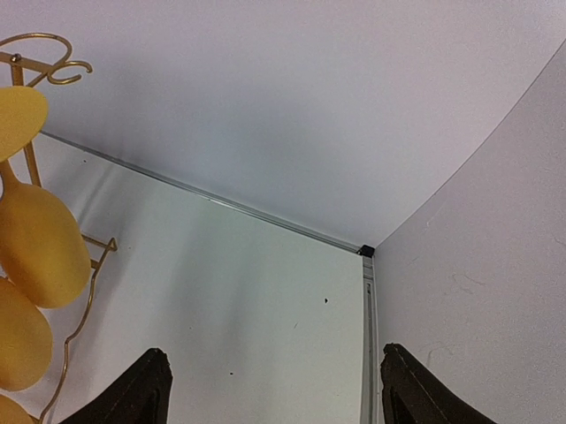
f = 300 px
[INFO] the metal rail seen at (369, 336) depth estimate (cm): 53.0
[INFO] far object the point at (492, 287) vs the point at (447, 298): point at (447, 298)
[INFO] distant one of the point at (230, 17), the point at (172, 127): point at (172, 127)
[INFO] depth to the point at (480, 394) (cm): 28.4
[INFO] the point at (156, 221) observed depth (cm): 50.1
